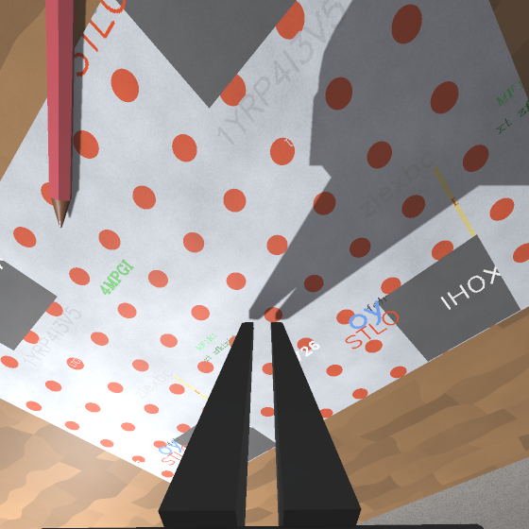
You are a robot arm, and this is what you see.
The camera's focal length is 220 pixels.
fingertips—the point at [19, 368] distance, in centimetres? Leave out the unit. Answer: 17.3
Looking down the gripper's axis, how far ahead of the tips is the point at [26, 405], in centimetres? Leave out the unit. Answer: 0.5
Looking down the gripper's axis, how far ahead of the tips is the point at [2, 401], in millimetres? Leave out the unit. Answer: 6
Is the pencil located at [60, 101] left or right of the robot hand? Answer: left
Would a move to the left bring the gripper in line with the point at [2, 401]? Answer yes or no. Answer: yes
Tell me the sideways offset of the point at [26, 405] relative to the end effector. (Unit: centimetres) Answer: left 17.9
